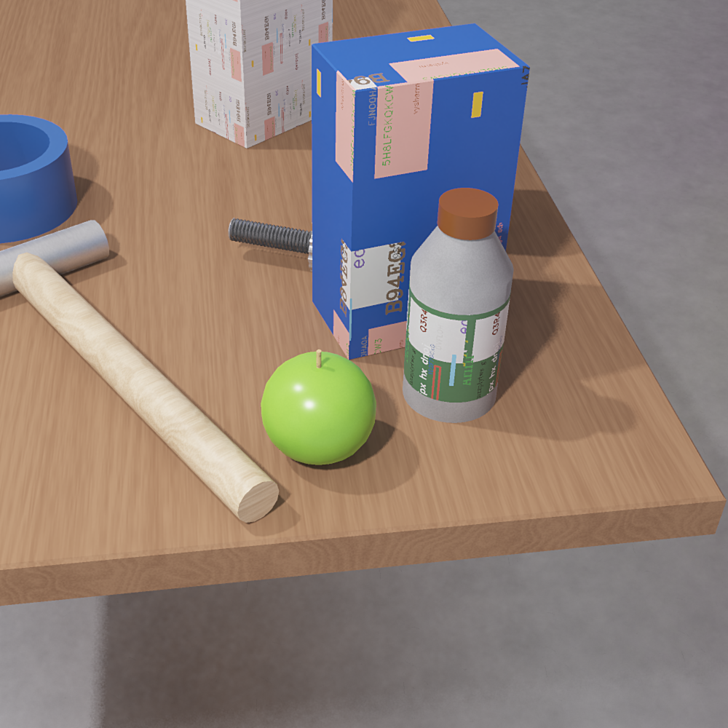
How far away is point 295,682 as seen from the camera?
122.1 cm

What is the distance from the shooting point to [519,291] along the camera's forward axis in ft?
2.274

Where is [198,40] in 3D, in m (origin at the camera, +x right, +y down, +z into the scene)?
(-0.129, -0.252, 0.819)

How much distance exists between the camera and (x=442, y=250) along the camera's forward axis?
536mm

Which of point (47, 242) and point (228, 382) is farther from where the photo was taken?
point (47, 242)

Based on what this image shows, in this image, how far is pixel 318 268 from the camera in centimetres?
64.8

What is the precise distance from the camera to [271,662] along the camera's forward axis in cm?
124.2

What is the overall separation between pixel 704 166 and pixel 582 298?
1.711 meters

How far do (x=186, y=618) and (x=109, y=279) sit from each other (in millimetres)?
703

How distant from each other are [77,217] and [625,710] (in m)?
0.843

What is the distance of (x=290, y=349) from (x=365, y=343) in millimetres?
47

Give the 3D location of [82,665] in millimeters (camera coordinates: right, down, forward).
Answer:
(-329, 352, 1232)

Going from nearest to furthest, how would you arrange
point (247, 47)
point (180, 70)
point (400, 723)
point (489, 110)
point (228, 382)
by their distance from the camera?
1. point (489, 110)
2. point (228, 382)
3. point (247, 47)
4. point (180, 70)
5. point (400, 723)

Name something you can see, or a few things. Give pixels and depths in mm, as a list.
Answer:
- box (400, 162): 560 mm
- bottle (457, 311): 542 mm

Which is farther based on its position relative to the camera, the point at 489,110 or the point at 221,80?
the point at 221,80

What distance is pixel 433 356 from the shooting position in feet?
1.852

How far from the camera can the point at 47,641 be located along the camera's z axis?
1256mm

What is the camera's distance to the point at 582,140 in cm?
233.1
